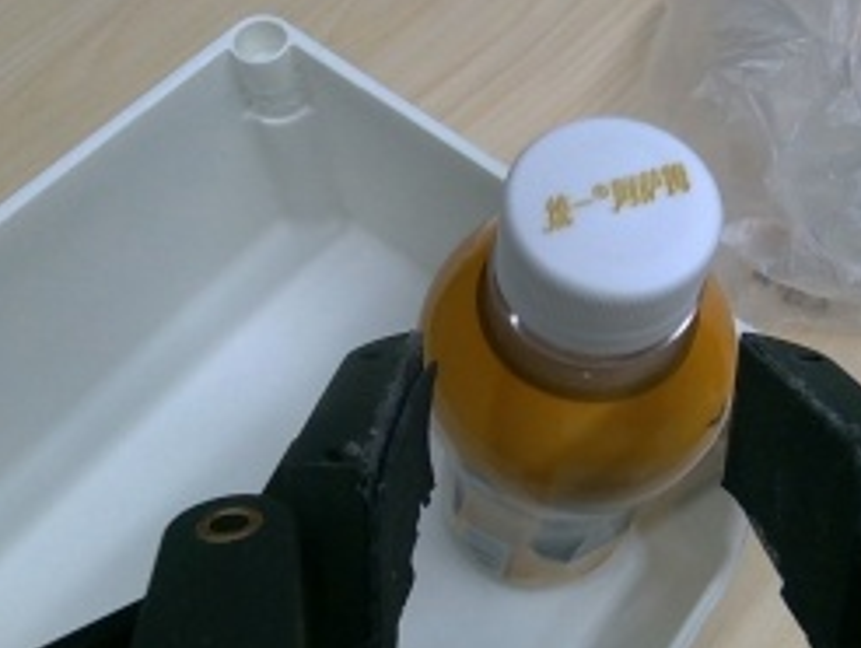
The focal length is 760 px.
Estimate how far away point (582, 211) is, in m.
0.10
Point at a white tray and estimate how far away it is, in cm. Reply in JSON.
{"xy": [75, 383], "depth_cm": 24.9}
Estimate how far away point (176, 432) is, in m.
0.26
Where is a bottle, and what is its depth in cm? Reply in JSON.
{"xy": [579, 331], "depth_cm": 10.1}
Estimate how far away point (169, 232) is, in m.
0.25
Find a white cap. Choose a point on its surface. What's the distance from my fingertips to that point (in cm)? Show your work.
Where the fingertips would meet: at (579, 397), depth ≈ 11.4 cm
White cap: at (610, 218), depth ≈ 9.6 cm
Ahead = object depth - fingertip depth = 9.6 - 11.4 = -1.8 cm
Right of the fingertips ≈ 0.3 cm
Down from the fingertips ≈ -2.4 cm
Distance = √(ahead² + right² + down²) = √((-1.8)² + 0.3² + (-2.4)²) = 3.0 cm
